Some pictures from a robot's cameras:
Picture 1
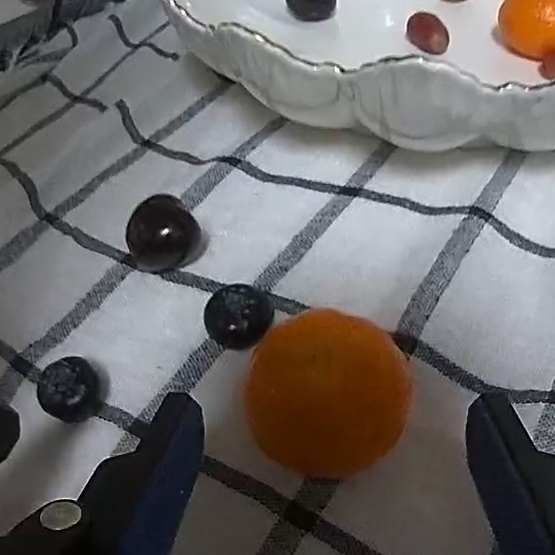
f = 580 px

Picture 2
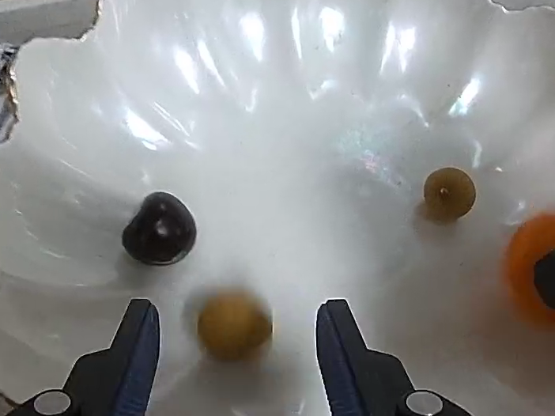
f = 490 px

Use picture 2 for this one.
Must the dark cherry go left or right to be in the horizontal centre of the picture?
Right
